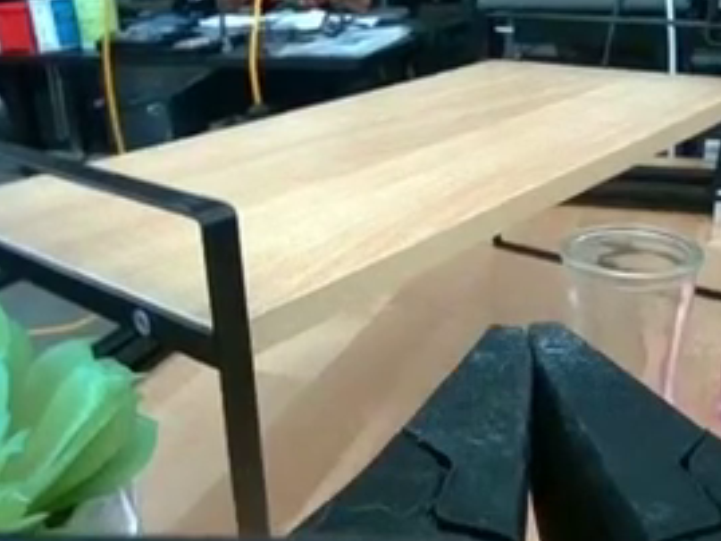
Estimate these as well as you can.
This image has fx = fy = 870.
Give me the depth of the spot at pixel column 553, row 491. Roughly is fine. Answer: Its depth is about 9 centimetres.
Quick one: depth of the spot at pixel column 215, row 38? Roughly is fine. Answer: That's 216 centimetres.
From the camera's point of view, is the spot at pixel column 38, row 274 more than 69 centimetres away? Return a boolean. Answer: false
What is the true 3D distance from the spot at pixel column 553, row 491 to the spot at pixel column 414, row 317? Roughly is fine. Answer: Around 49 centimetres, point to point.
